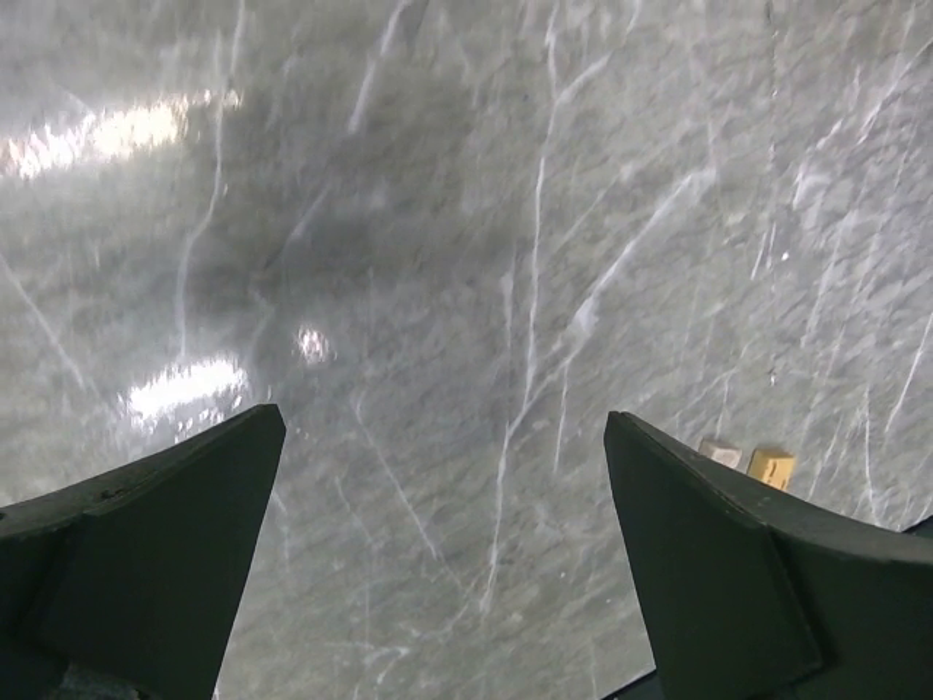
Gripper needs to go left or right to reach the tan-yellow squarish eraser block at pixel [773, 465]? Right.
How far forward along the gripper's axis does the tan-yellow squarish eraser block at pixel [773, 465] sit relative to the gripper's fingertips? About 8.1 cm.
